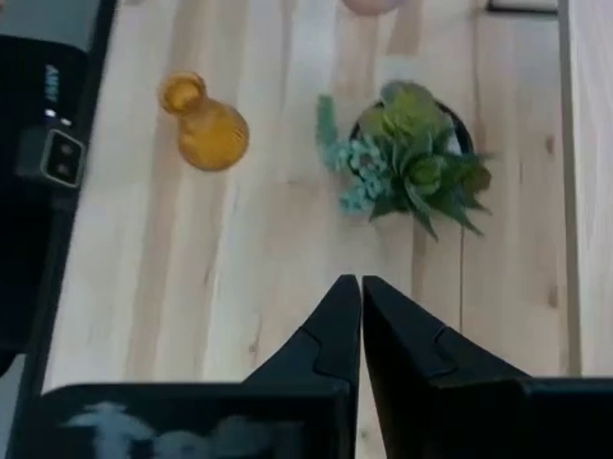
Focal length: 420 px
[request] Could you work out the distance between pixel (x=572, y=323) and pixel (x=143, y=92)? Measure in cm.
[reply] ~41.8 centimetres
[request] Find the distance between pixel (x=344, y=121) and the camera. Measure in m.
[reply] ~0.401 metres
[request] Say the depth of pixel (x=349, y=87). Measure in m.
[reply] ~0.408 metres
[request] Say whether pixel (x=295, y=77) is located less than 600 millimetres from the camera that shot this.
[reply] yep
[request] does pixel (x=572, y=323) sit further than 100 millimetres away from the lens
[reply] yep
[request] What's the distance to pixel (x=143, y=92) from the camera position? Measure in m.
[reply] ~0.424 metres
